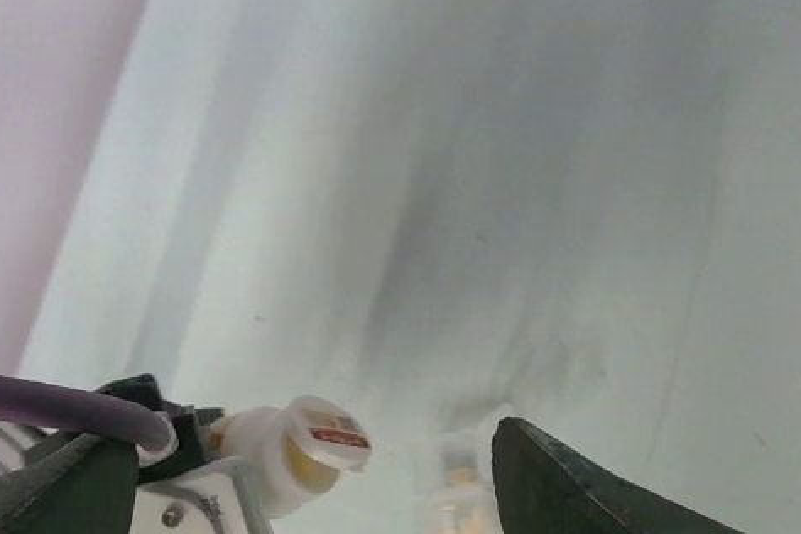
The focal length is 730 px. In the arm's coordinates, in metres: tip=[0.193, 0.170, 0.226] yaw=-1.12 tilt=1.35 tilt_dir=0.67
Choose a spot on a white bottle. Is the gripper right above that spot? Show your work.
White bottle: at (303, 441)
Going straight down, the gripper lands at: (688, 533)
Gap right in the image ≈ -0.103 m
Gap up in the image ≈ 0.034 m
Image right, in the arm's axes = (cos(yaw), sin(yaw)) = (cos(-1.12), sin(-1.12)) = (0.436, -0.900)
Image up, in the arm's axes = (-sin(yaw), cos(yaw)) = (0.900, 0.436)
Move = gap right × image right + gap up × image up = -0.103 × (0.436, -0.900) + 0.034 × (0.900, 0.436) = (-0.014, 0.108) m
Goal = tip + move = (0.193, 0.170) + (-0.014, 0.108) = (0.179, 0.278) m
Distance to move = √((-0.014)² + 0.108²) = 0.109 m
Lined up (within 0.02 m)? 0.109 ≥ 0.02, so no
